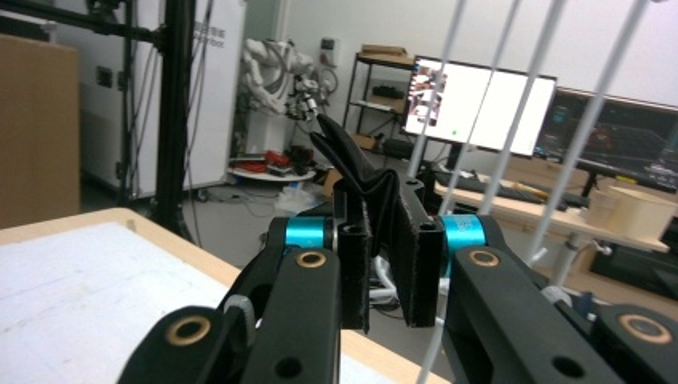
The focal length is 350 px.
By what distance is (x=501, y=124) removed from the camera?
5.084ft

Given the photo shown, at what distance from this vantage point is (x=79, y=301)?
416 millimetres

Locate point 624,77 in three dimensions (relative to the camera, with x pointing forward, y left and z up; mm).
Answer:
(2365, -1952, 777)

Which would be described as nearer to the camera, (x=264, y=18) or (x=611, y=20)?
(x=611, y=20)

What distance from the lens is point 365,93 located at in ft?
10.803

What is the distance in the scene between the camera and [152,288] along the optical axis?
465mm

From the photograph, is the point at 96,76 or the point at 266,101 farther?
the point at 266,101

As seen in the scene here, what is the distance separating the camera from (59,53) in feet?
5.114

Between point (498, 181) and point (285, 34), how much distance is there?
375.3 cm

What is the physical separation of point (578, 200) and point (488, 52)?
169.7cm

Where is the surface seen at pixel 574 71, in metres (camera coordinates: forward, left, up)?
(2.473, -1.687, 0.859)

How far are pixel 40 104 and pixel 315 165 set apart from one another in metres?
2.200

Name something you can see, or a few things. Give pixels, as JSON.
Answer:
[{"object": "thin black strap-like band", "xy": [350, 172]}]

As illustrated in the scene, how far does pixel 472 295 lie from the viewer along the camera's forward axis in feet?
0.201

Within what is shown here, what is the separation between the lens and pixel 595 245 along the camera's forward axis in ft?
5.124

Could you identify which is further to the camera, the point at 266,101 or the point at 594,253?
the point at 266,101

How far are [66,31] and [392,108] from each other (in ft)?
7.587

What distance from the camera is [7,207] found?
60.91 inches
